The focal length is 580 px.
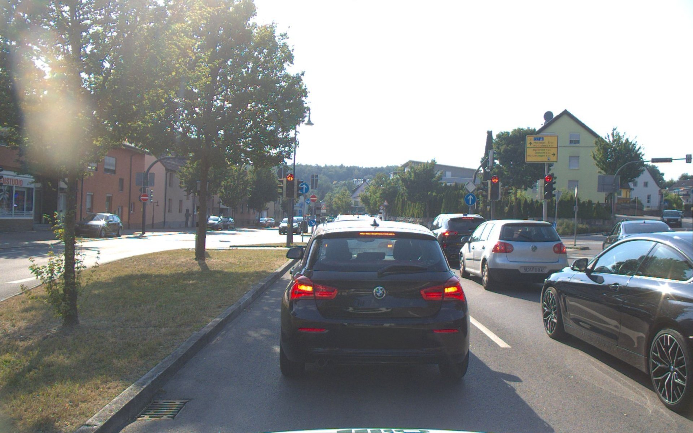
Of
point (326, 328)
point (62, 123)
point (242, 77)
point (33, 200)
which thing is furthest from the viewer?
point (33, 200)

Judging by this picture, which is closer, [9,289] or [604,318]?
[604,318]

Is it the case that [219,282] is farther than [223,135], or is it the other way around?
[223,135]

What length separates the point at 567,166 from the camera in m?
69.0

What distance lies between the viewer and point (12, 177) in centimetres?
3471

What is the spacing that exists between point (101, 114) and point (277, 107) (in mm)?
8723

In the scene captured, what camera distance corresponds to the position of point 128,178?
52.0 metres

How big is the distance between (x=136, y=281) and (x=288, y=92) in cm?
666

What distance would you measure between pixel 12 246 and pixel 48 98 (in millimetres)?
22944

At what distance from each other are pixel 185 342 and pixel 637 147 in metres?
59.6

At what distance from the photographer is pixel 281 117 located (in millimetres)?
16558

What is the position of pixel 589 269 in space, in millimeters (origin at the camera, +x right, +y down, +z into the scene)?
(2660, 600, 6529)

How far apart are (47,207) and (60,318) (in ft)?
123

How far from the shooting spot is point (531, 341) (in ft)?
23.5

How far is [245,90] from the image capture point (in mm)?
17044

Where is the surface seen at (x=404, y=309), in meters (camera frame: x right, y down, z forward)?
(0.43, 0.77, 4.85)

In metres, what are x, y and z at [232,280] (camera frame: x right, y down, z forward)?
(-2.56, 1.37, 12.45)

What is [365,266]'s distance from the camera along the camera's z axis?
16.4ft

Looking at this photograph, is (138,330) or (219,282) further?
(219,282)

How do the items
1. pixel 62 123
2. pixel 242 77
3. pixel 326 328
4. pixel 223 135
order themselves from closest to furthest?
pixel 326 328, pixel 62 123, pixel 242 77, pixel 223 135

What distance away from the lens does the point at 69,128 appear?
6366 millimetres

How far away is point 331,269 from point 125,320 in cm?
383

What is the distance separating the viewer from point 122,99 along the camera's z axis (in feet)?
21.4
